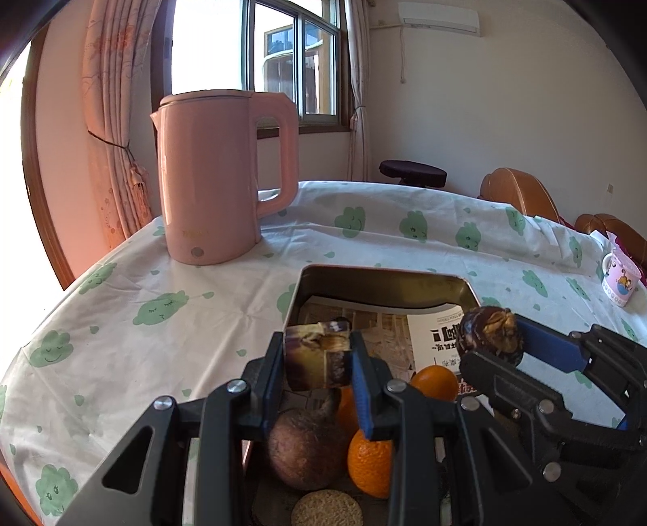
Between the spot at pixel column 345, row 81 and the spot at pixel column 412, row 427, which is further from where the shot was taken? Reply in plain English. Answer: Farther: the spot at pixel column 345, row 81
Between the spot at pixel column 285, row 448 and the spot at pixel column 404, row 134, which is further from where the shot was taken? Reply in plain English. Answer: Farther: the spot at pixel column 404, row 134
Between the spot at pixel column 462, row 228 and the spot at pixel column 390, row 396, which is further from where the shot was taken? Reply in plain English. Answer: Farther: the spot at pixel column 462, row 228
